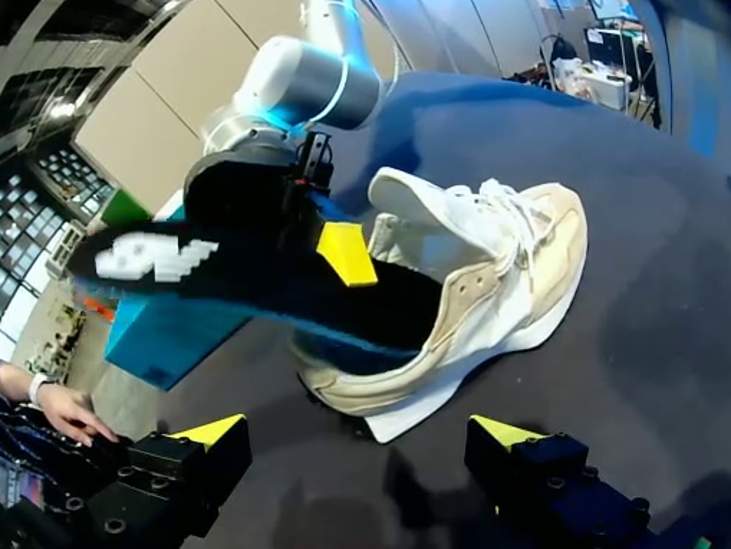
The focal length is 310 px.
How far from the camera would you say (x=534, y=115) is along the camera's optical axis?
41.3 cm

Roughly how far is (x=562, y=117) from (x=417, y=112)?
12.66 inches

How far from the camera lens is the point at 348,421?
25.8cm

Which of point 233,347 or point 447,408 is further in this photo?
point 233,347

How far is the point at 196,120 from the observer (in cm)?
183.0

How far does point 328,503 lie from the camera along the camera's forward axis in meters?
0.212

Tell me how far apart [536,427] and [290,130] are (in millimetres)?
362

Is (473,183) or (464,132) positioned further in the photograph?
(464,132)

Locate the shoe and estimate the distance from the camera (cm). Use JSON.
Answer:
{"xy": [491, 278], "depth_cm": 17.3}

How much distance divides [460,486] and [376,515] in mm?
73

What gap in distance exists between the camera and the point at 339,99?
286 millimetres

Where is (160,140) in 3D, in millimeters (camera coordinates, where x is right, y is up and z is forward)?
(-1586, 1108, 1817)

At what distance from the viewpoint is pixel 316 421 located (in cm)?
27.3

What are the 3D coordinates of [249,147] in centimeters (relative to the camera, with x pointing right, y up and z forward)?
(-11.1, 12.6, 26.3)

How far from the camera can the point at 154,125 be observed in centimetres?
172.5

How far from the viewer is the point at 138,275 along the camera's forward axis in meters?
0.119

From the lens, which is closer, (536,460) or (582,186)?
(536,460)

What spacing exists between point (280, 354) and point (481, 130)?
1.539 ft
